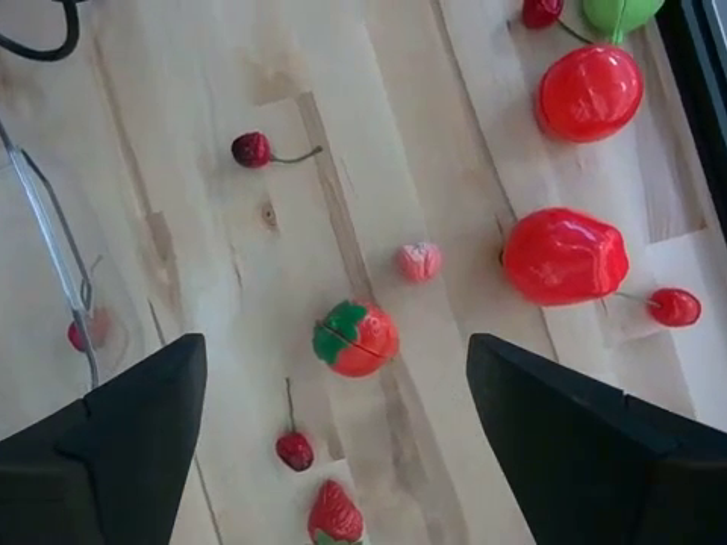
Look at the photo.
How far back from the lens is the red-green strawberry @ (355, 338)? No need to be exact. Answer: around 10in
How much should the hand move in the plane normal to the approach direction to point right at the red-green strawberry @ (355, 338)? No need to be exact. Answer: 1in right / 3in down
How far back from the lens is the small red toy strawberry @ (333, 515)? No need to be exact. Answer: around 11in
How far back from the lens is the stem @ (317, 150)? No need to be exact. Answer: around 12in
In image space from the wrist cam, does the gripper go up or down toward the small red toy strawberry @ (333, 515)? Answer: down
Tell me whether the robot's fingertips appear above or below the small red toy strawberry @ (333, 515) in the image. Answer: above
